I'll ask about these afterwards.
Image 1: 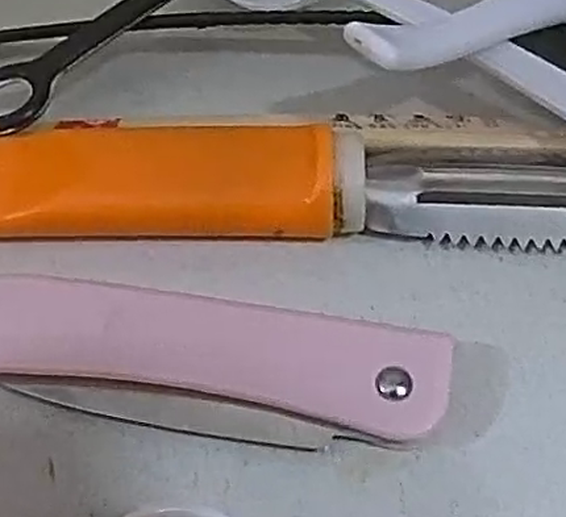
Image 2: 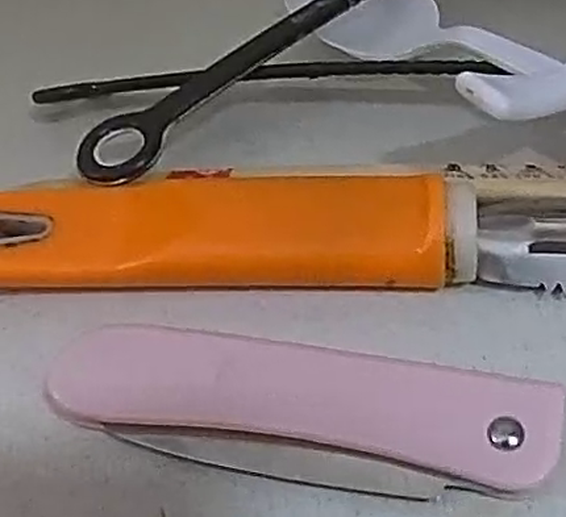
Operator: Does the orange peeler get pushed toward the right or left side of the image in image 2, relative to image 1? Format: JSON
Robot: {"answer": "right"}
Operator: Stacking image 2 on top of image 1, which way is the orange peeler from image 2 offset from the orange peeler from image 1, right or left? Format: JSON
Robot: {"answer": "right"}
